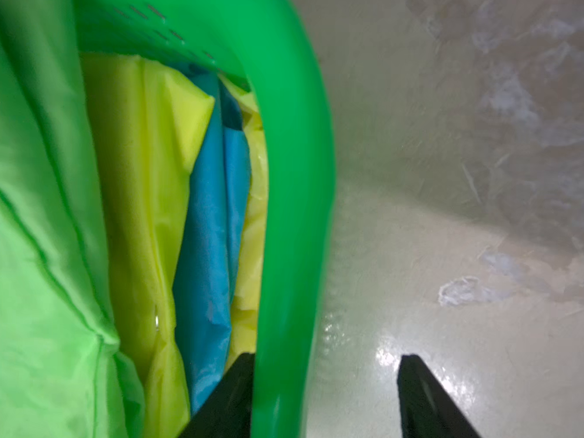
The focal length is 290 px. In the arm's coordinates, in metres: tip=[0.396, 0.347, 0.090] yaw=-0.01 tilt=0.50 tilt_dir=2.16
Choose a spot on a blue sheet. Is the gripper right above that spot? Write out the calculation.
Blue sheet: pixel (220, 177)
Where the gripper would land: (332, 374)
Offset right in the image ≈ -0.064 m
Offset up in the image ≈ 0.061 m
Image right, in the arm's axes = (cos(yaw), sin(yaw)) = (cos(-0.01), sin(-0.01)) = (1.000, -0.010)
Image up, in the arm's axes = (-sin(yaw), cos(yaw)) = (0.010, 1.000)
Move = offset right × image right + offset up × image up = -0.064 × (1.000, -0.010) + 0.061 × (0.010, 1.000) = (-0.063, 0.062) m
Goal = tip + move = (0.396, 0.347) + (-0.063, 0.062) = (0.333, 0.409) m
Length of the move = √((-0.063)² + 0.062²) = 0.088 m
Lined up (within 0.02 m)? 0.088 ≥ 0.02, so no
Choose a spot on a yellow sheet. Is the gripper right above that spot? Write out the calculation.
Yellow sheet: pixel (148, 108)
Where the gripper would land: (332, 374)
Offset right in the image ≈ -0.074 m
Offset up in the image ≈ 0.085 m
Image right, in the arm's axes = (cos(yaw), sin(yaw)) = (cos(-0.01), sin(-0.01)) = (1.000, -0.010)
Image up, in the arm's axes = (-sin(yaw), cos(yaw)) = (0.010, 1.000)
Move = offset right × image right + offset up × image up = -0.074 × (1.000, -0.010) + 0.085 × (0.010, 1.000) = (-0.073, 0.086) m
Goal = tip + move = (0.396, 0.347) + (-0.073, 0.086) = (0.323, 0.433) m
Length of the move = √((-0.073)² + 0.086²) = 0.113 m
Lined up (within 0.02 m)? 0.113 ≥ 0.02, so no
